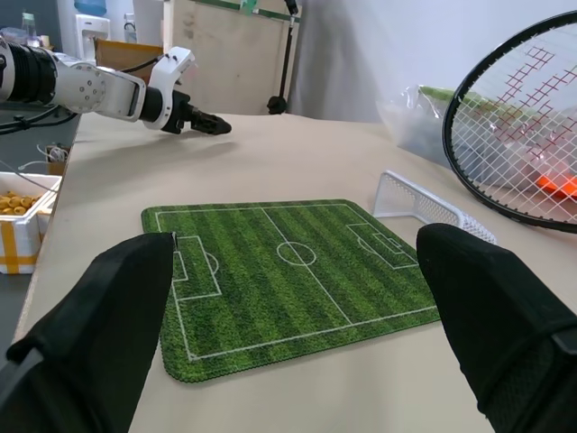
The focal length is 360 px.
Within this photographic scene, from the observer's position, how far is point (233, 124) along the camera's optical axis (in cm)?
74.9

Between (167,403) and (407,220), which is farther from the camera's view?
(407,220)

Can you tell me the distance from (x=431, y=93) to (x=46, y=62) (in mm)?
675

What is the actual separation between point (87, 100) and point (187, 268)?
297mm

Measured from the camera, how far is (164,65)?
1.756 feet

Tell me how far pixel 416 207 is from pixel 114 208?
1.058 feet

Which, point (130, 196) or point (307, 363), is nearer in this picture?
point (307, 363)

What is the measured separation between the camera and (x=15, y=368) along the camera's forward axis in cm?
5.2

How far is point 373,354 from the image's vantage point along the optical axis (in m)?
0.229

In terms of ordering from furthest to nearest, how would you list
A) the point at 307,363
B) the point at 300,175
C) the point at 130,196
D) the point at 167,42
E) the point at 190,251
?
the point at 167,42
the point at 300,175
the point at 130,196
the point at 190,251
the point at 307,363

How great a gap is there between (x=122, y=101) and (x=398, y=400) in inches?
18.91

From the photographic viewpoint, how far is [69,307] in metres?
0.063

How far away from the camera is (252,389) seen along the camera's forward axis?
0.193 metres

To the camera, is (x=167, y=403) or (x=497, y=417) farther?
(x=167, y=403)

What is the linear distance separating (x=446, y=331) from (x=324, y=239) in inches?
10.42

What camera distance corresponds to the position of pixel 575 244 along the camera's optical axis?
454mm

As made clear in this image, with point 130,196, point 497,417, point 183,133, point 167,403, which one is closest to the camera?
point 497,417

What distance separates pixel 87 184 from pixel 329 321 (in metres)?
0.301

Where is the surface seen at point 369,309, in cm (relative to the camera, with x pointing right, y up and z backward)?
(6.4, -7.1, -26.5)

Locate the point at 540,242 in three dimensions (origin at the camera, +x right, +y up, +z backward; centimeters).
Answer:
(32.5, -3.5, -44.5)

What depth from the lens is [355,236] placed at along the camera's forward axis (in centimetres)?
36.9

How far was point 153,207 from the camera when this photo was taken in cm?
35.6

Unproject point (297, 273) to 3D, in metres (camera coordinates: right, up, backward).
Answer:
(0.011, -0.049, -0.293)
